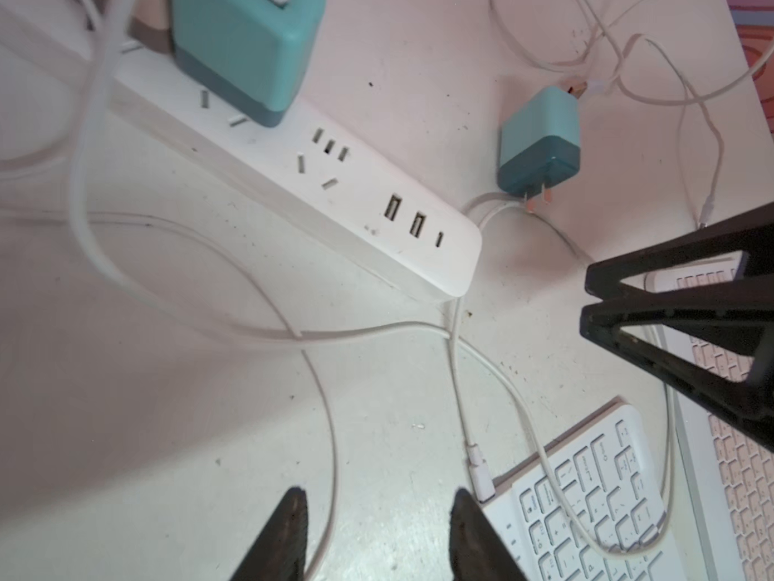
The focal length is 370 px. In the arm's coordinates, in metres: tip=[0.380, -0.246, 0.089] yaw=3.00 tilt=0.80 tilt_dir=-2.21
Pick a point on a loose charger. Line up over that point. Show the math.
Loose charger: pixel (540, 143)
Spot straight below the gripper: (300, 460)
Gap right in the picture: about 0.118 m
Gap up in the picture: about 0.150 m
Picture right, in the arm's axes = (cos(yaw), sin(yaw)) = (cos(3.00), sin(3.00)) = (-0.990, 0.141)
Picture up, in the arm's axes = (-sin(yaw), cos(yaw)) = (-0.141, -0.990)
Move = gap right * picture right + gap up * picture up = 0.118 * (-0.990, 0.141) + 0.150 * (-0.141, -0.990) = (-0.138, -0.132) m
Goal = tip + move = (0.380, -0.246) + (-0.138, -0.132) = (0.242, -0.378) m
Distance to move = sqrt((-0.138)^2 + (-0.132)^2) = 0.191 m
Already lined up (within 0.02 m)? 0.191 >= 0.02, so no
